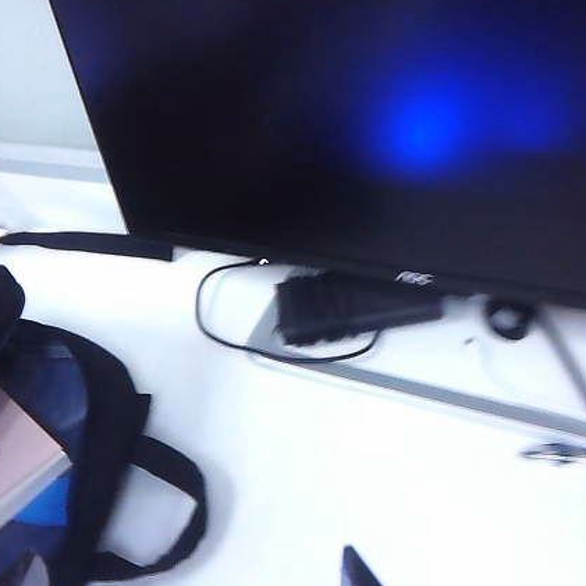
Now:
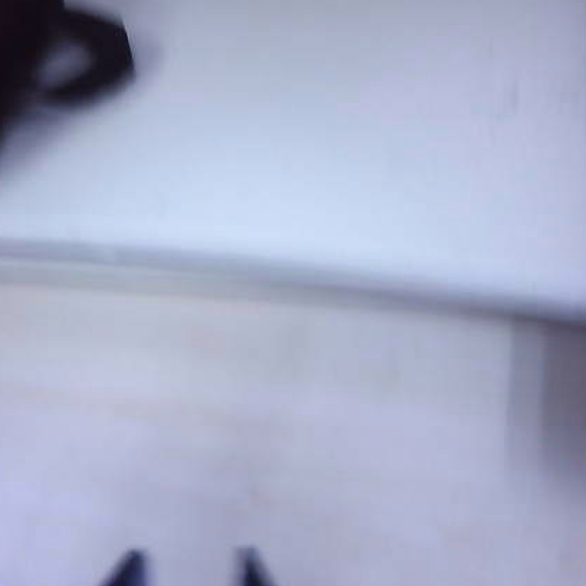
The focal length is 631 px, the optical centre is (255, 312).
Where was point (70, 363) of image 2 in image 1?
out of view
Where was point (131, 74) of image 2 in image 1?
[203, 536]
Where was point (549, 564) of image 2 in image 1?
out of view
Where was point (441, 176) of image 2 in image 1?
out of view
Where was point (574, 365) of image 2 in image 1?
out of view
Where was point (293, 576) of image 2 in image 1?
out of view
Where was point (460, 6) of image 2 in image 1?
[504, 548]
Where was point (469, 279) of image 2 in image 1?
out of view
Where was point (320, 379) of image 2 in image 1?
out of view
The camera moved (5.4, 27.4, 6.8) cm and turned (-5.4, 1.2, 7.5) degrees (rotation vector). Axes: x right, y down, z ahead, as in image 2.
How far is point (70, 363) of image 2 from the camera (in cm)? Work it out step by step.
Match in image 1: out of view, so can't triangulate
Estimated depth ~ 33.3 cm
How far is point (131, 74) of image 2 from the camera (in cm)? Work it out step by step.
Match in image 1: (203, 536)
Lens distortion: small
With the camera's turn undone = (203, 536) rotated by (5.4, -1.2, -7.5) degrees = (216, 477)
Parallax in y = 477 - 74 = 403 px
Pixels from centre = 477 - 312 = 165 px
Depth = (focal length * move down - pixels from centre * move ahead) / parallax = (631 * 27.4 - 165 * 6.8) / 403 = (17289.4 - 1122) / 403 = 16167.4 / 403 = 40.1 cm
